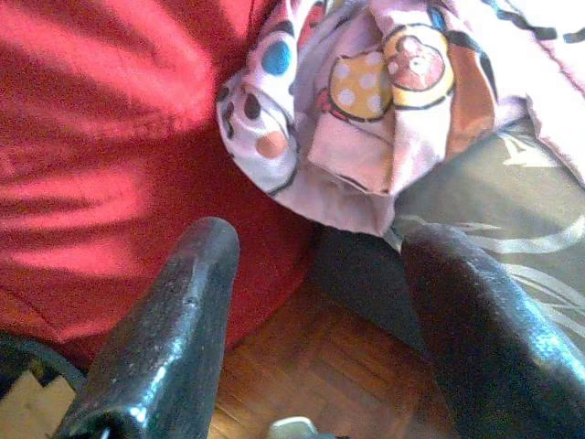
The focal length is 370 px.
1. how far is it the spot at (274,14) to the spot at (451,209)
Answer in mm. No need to be exact.
Around 254mm.
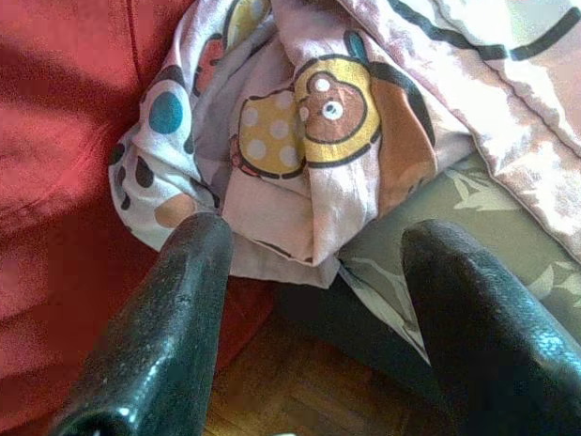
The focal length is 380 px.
2. how far is it the spot at (390,39) to the spot at (15,390)
Answer in mm. No need to be exact.
Around 407mm.
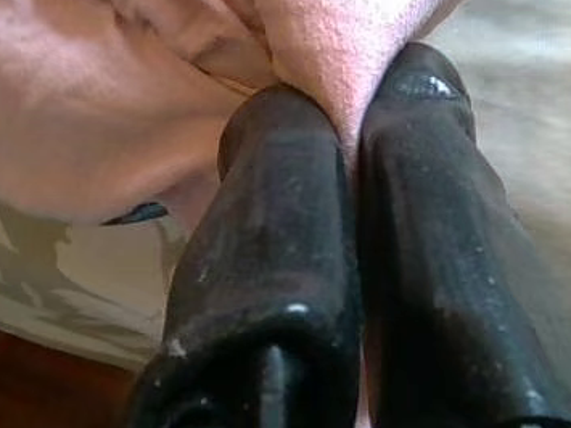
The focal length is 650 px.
3. how far is it the spot at (438,102) to the spot at (147,53)
Answer in mm. No need to be exact.
Around 52mm.
